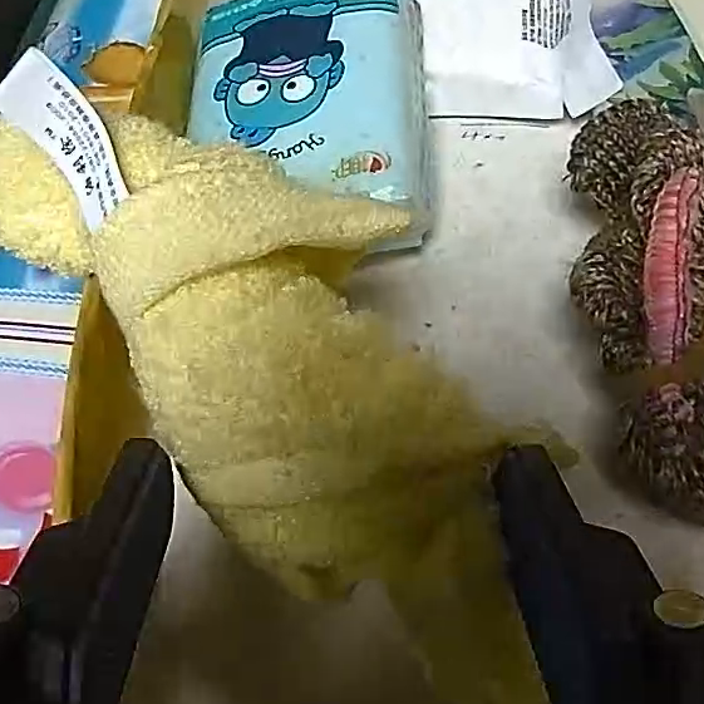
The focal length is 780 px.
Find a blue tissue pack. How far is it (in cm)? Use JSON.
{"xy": [309, 70], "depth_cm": 17.5}
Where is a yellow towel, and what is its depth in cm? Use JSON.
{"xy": [336, 456], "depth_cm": 11.0}
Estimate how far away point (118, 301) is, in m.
0.116
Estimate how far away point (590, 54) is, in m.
0.179
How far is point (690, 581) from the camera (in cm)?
12.8
